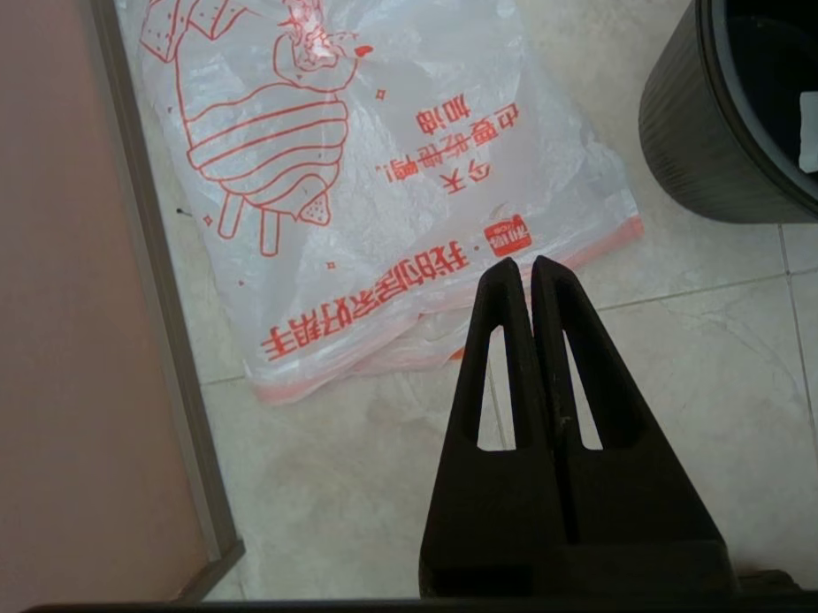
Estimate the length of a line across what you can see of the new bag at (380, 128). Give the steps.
Real size ~ 33.4 cm
Opposite edges: (182, 207), (540, 66)
Size in the image = sqrt((540 - 182)**2 + (207 - 66)**2) = 385 px
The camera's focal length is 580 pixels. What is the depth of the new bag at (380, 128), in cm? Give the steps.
Distance = focal length * real size / size in the image = 580 * 33.4 / 385 = 50.3 cm
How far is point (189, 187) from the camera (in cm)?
47.3
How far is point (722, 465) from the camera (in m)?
0.57
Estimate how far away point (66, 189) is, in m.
0.48
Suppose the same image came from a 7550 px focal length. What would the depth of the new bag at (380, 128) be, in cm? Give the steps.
Distance = focal length * real size / size in the image = 7550 * 33.4 / 385 = 655.0 cm
